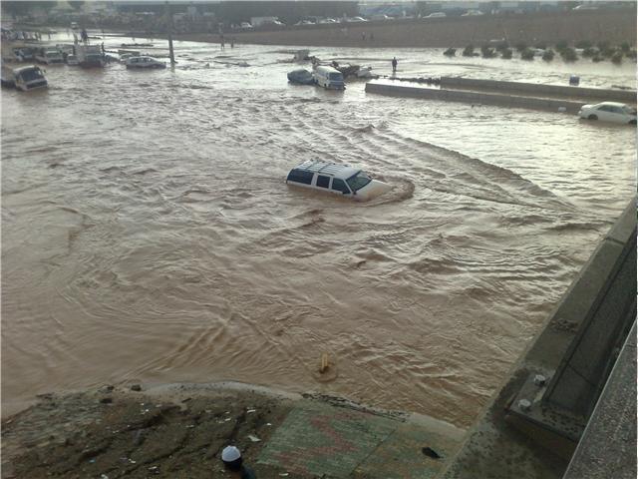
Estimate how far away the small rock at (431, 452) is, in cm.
623.6
